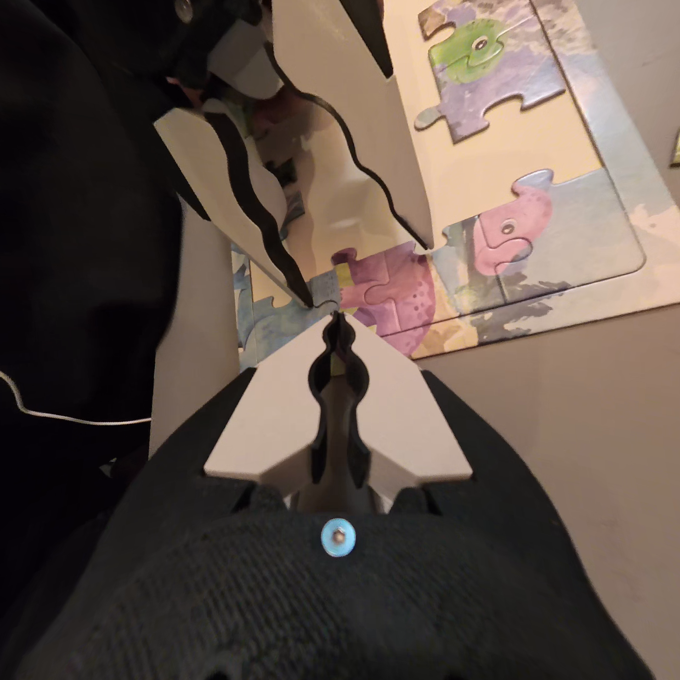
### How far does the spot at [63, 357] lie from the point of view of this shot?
Roughly 7.7 inches.

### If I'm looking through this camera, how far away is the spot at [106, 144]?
Roughly 8.6 inches.

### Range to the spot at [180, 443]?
Roughly 2.8 inches.

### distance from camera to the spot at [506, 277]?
Roughly 5.0 inches.

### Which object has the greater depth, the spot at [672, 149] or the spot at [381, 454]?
The spot at [672, 149].

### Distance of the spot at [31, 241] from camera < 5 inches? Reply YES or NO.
NO.

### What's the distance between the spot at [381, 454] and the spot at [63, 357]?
Roughly 9.3 inches.

